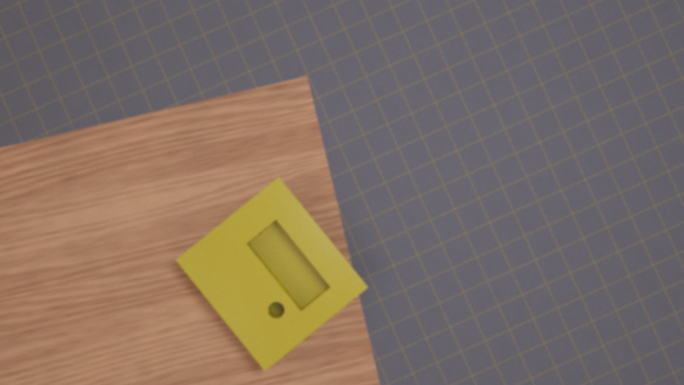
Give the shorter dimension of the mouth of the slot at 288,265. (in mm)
36mm.

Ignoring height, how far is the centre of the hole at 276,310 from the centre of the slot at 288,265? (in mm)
43mm.

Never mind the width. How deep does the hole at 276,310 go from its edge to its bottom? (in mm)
24mm.

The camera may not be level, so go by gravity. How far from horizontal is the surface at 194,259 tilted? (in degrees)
0 deg.

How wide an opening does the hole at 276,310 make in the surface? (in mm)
16mm.

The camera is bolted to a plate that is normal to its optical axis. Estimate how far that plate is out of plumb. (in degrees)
86 deg.

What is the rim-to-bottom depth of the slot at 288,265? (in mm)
21mm.

